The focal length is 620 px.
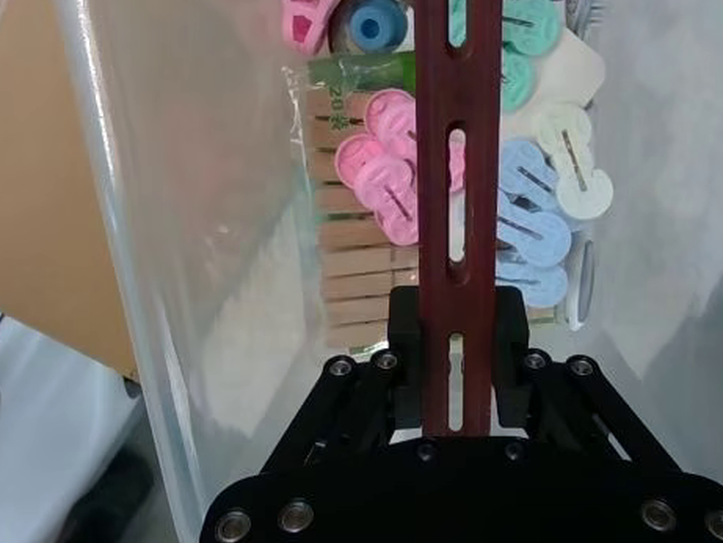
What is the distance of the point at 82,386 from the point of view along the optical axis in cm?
81.8

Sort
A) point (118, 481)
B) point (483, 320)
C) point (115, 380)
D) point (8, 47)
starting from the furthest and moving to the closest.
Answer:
point (118, 481) → point (115, 380) → point (8, 47) → point (483, 320)

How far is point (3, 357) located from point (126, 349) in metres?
0.252

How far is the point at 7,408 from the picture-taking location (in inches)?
29.71

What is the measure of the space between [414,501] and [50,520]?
98.6cm

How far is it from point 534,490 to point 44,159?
0.461 meters

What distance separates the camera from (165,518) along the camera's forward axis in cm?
121.5

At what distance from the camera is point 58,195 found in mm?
479

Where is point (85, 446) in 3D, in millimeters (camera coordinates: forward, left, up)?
(865, 368, -234)

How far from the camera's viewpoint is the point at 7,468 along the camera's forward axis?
84.5 cm

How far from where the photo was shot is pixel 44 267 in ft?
1.641

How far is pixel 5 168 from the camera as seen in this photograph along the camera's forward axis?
0.472m

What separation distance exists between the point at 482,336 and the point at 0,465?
34.25 inches

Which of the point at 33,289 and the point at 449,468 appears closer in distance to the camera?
the point at 449,468

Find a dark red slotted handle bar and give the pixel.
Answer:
(455, 101)

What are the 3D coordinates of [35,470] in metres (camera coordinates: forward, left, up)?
(0.861, 0.431, -0.262)

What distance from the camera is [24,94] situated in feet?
1.485

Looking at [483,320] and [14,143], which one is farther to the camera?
[14,143]
